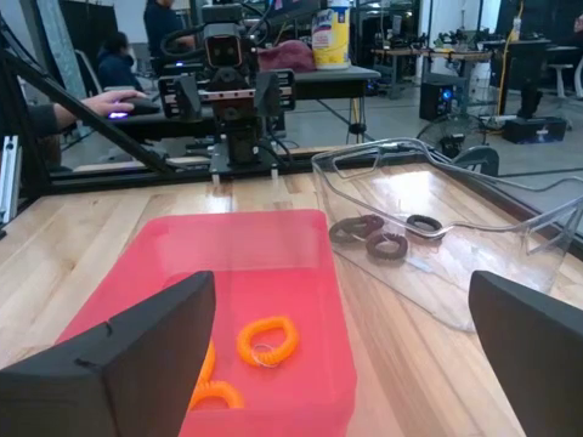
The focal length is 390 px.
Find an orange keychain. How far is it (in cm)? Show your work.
Location: (270, 358)
Endpoints: (237, 341), (298, 341)
Span in pixels = 298 − 237 = 61 px
Real span ≈ 5.2 cm
Depth = focal length × real span ÷ span in pixels = 390 × 5.2 ÷ 61 = 33.2 cm
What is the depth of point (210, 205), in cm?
61.9
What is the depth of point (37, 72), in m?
0.618
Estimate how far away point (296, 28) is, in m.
1.197
